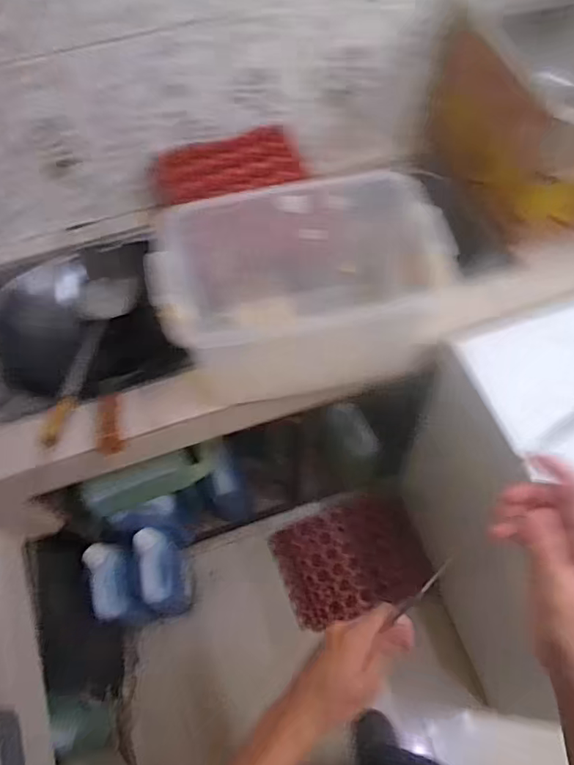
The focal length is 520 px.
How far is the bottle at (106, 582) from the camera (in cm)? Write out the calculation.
Opposite edges: (99, 542), (117, 620)
Actual size ≈ 21.0 cm
Size in pixels = √((117 - 99)² + (620 - 542)²) = 80 px
Depth = focal length · actual size / size in pixels = 520 · 21.0 / 80 = 136.5 cm
